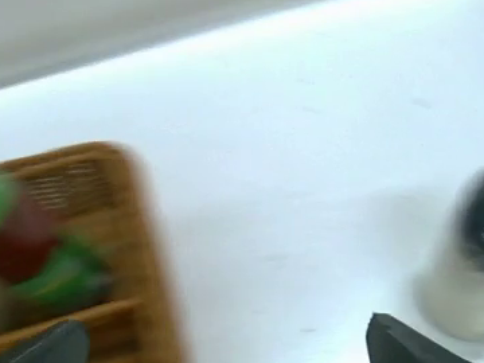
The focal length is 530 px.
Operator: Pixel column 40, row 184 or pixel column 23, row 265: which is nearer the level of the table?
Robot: pixel column 40, row 184
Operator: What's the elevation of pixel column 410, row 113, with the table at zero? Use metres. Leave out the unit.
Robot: 0.000
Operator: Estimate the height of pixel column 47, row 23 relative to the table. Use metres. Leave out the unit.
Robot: 0.021
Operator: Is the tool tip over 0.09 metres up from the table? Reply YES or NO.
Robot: YES
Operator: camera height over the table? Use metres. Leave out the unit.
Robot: 0.334
